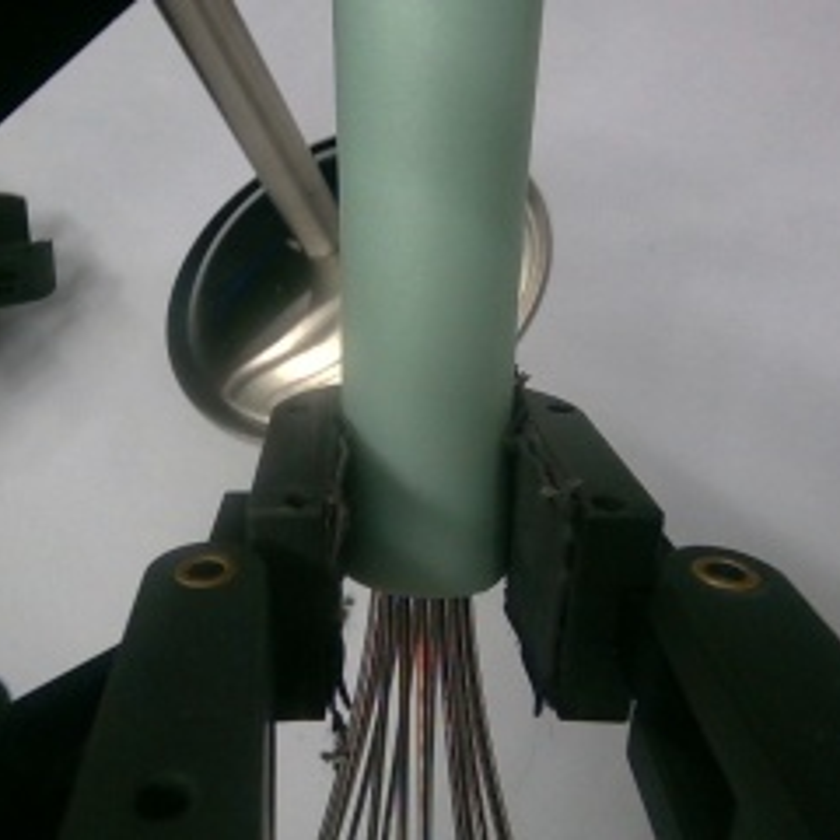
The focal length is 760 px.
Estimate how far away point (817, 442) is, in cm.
19.8
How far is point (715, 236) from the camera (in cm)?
23.7
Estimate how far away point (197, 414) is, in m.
0.276
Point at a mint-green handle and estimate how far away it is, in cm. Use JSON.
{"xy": [435, 57], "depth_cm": 8.0}
